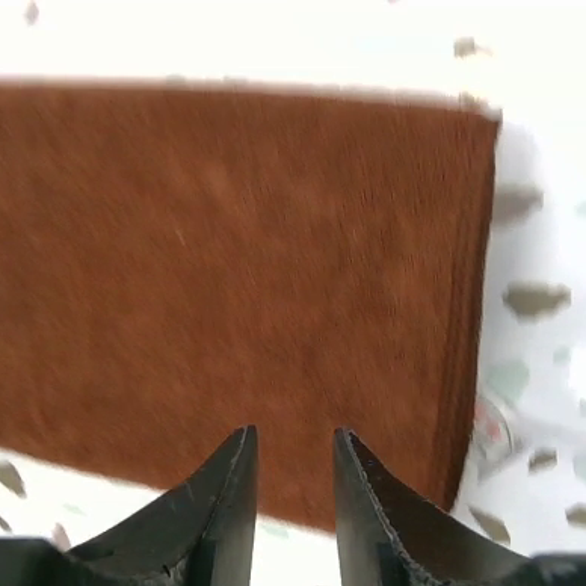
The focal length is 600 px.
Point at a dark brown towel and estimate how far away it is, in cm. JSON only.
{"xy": [94, 278], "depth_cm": 21.9}
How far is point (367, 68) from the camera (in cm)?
17.8
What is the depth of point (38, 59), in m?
0.212
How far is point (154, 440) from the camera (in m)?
0.232
